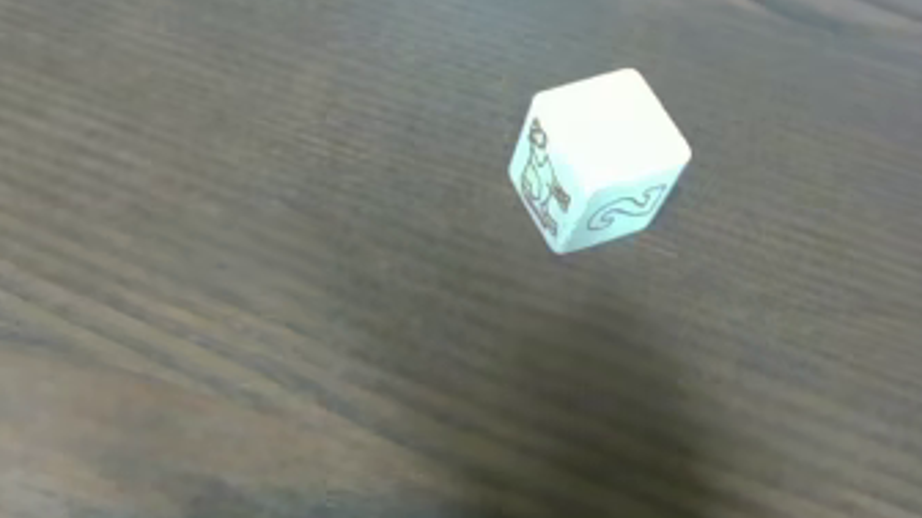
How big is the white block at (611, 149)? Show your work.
Actual size ≈ 3.9 cm
Opposite edges: (522, 195), (669, 121)
Size in pixels = √((669 - 522)² + (195 - 121)²) = 165 px
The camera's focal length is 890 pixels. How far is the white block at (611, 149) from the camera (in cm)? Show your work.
Depth = focal length × actual size / size in pixels = 890 × 3.9 / 165 = 21.0 cm
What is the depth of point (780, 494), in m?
0.20
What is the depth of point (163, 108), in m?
0.24
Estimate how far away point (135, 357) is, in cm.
21.1
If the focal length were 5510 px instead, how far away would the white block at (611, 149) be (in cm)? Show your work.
Depth = focal length × actual size / size in pixels = 5510 × 3.9 / 165 = 130.2 cm
